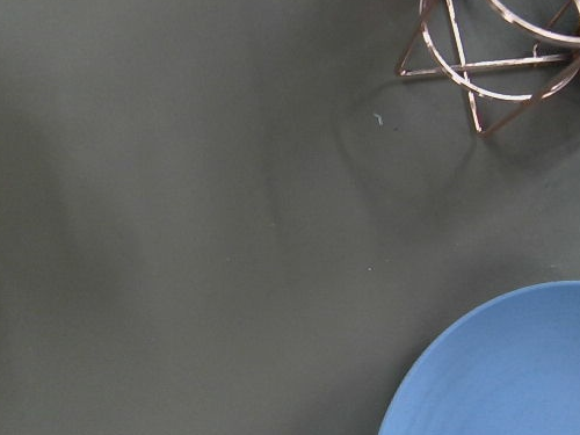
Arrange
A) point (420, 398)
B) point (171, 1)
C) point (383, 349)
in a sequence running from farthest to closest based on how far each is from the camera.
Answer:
1. point (171, 1)
2. point (383, 349)
3. point (420, 398)

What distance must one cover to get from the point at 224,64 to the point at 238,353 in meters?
0.162

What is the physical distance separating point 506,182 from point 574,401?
126mm

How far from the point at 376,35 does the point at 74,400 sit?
26.1 cm

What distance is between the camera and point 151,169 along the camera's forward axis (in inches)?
11.82

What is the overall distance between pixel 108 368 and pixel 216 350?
5.5cm

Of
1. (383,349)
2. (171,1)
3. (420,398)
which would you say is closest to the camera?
(420,398)

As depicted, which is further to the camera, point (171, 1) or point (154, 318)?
point (171, 1)

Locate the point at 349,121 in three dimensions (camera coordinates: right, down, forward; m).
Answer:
(0.035, -0.056, 0.310)

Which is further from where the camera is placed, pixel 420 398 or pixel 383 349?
pixel 383 349

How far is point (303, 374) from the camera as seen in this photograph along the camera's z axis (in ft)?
0.937

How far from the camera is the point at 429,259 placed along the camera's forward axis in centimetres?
29.9

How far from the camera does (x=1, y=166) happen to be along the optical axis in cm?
29.7

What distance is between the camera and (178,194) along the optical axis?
0.980 feet

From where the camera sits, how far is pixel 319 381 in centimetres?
28.6

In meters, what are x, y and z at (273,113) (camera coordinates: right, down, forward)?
(-0.010, -0.060, 0.309)

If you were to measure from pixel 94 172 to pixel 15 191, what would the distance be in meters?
0.042

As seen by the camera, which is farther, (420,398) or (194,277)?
(194,277)

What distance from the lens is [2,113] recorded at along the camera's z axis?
302mm

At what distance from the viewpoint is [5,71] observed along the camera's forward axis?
0.306 metres

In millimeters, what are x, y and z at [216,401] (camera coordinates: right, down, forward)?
(-38, 95, 281)

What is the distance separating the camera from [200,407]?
0.921 feet

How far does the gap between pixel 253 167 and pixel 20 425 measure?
0.175 meters
